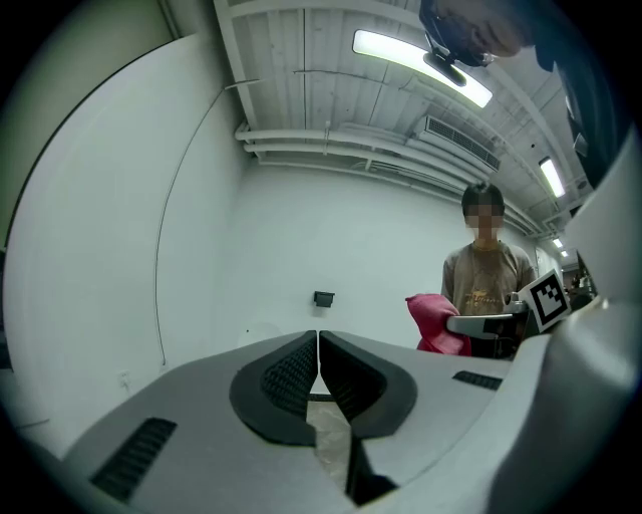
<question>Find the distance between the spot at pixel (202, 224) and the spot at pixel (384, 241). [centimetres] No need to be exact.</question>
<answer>Approx. 174 cm.</answer>
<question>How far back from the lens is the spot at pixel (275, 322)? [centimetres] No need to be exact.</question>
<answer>Approx. 129 cm.</answer>
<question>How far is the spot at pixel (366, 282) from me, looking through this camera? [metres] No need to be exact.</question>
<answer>Approx. 1.41 m.</answer>
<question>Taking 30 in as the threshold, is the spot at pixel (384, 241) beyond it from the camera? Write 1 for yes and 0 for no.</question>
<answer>1</answer>
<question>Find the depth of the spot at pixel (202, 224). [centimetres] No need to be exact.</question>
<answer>Approx. 108 cm.</answer>
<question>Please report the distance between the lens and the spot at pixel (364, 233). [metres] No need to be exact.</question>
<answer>Approx. 1.52 m.</answer>
